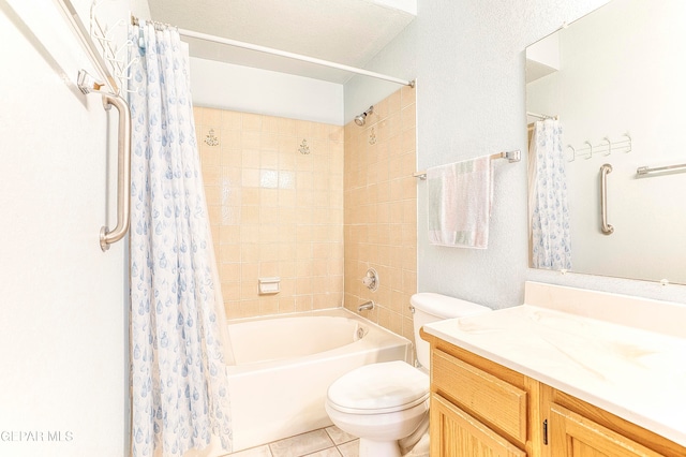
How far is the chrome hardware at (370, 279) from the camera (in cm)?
226.8
